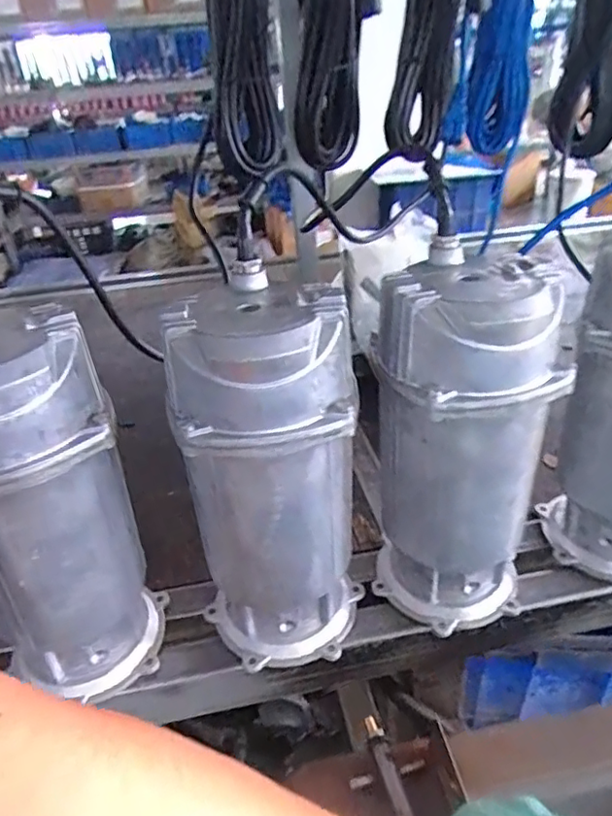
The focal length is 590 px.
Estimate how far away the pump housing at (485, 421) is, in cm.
46.8
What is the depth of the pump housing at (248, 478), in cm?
44.8
